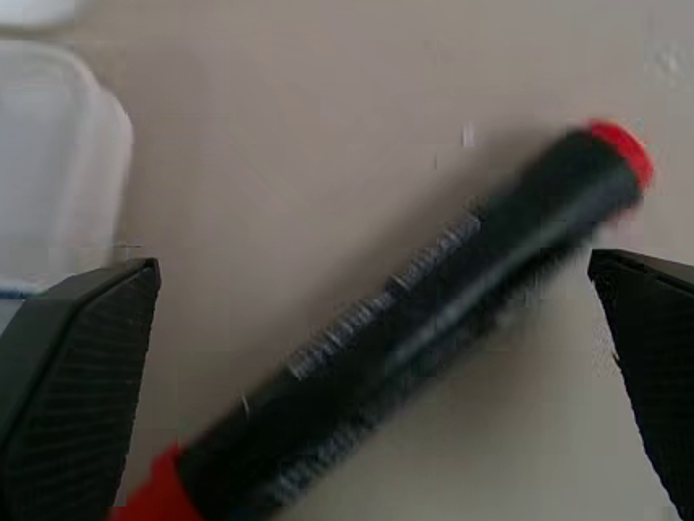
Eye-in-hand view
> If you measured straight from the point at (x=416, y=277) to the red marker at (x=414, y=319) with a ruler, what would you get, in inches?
0.3 inches
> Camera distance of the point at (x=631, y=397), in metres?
0.092 metres
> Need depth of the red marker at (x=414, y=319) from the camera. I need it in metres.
0.114 metres
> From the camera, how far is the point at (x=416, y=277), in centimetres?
11.7 centimetres
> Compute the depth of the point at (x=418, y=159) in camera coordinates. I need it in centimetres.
13.9 centimetres
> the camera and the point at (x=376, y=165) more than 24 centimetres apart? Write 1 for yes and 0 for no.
0
